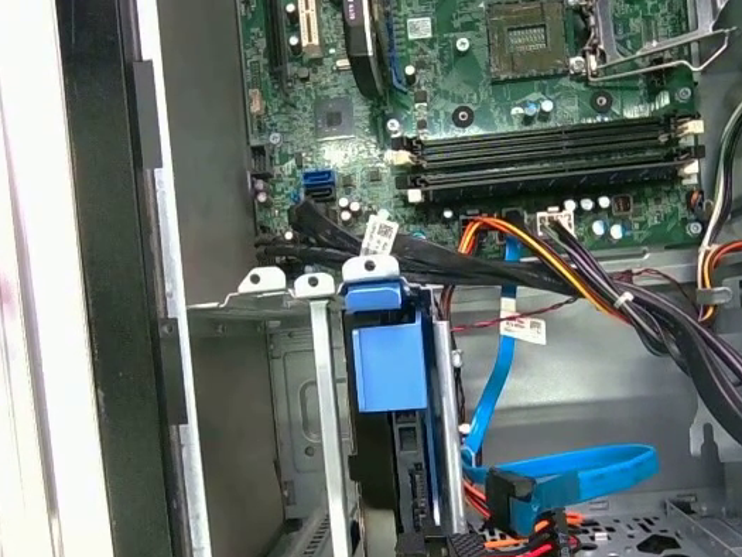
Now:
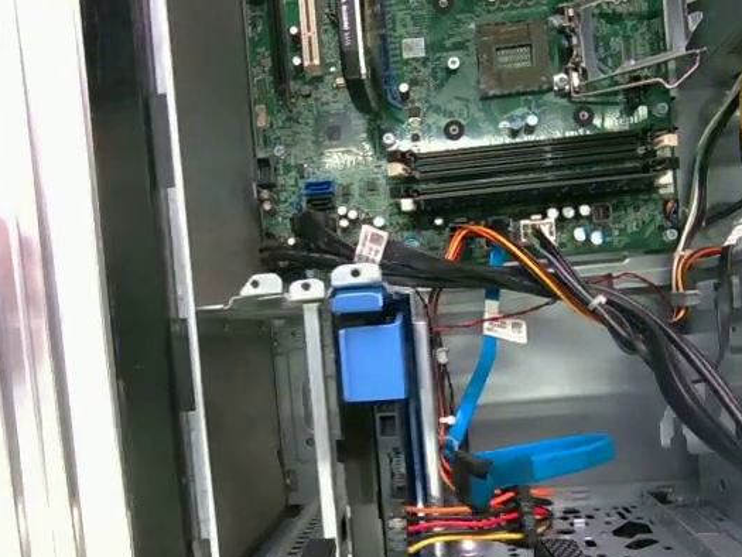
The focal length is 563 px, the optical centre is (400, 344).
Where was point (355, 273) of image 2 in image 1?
[369, 266]
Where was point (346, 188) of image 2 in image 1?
[348, 179]
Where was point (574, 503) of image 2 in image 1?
[592, 514]
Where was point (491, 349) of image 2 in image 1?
[508, 351]
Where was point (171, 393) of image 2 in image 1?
[159, 403]
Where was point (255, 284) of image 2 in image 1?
[254, 280]
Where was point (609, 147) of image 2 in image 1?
[629, 135]
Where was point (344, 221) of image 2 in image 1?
[345, 213]
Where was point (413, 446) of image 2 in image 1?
[432, 458]
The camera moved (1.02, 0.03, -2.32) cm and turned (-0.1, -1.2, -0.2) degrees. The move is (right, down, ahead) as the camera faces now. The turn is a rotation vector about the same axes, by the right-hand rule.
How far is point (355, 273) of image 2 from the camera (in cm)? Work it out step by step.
In image 1: (369, 266)
Lens distortion: small
Without the rotation = (369, 266) rotated by (0.1, 1.2, 0.2) degrees = (381, 265)
Shift in x = 381 - 355 = 26 px
Pixels from centre = 381 - 400 = -19 px
Depth = (focal length · move right - pixels from centre · move ahead) / shift = (563 · 1.02 - (-19) · (-2.32)) / 26 = (574.26 - 44.08) / 26 = 530.18 / 26 = 20.4 cm
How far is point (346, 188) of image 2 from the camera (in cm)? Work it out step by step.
In image 1: (348, 179)
Lens distortion: small
Without the rotation = (348, 179) rotated by (0.1, 1.2, 0.2) degrees = (360, 178)
Shift in x = 360 - 346 = 14 px
Pixels from centre = 360 - 400 = -40 px
Depth = (focal length · move right - pixels from centre · move ahead) / shift = (563 · 1.02 - (-40) · (-2.32)) / 14 = (574.26 - 92.8) / 14 = 481.46 / 14 = 34.4 cm
